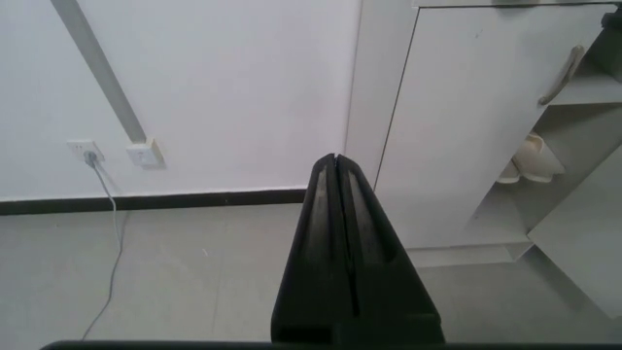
Q: Compute the depth of the spot at pixel <256, 60> in camera coordinates. Give it in inches. A rough figure will do.
A: 30
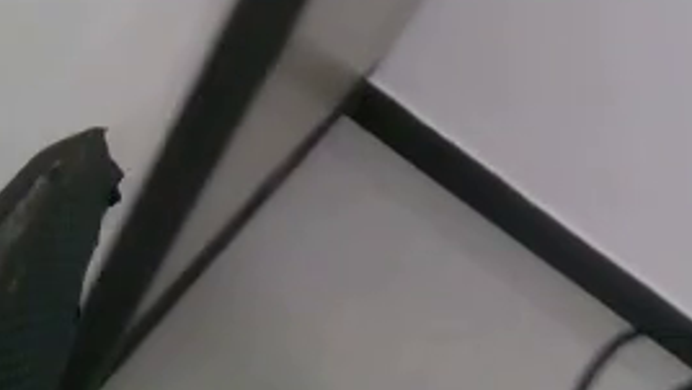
Q: Compute the depth of the spot at pixel <251, 267> in camera coordinates. Give it in inches. A rough figure will do.
A: 52
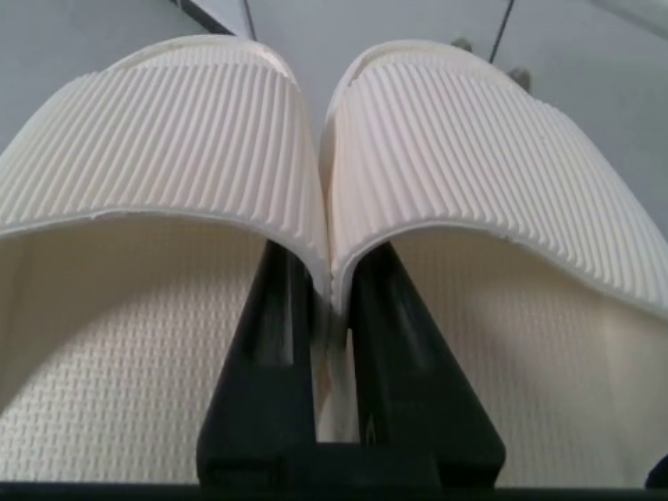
Q: Compute the depth of the spot at pixel <80, 251> in camera coordinates. Give it in inches. A rough figure will do.
A: 5
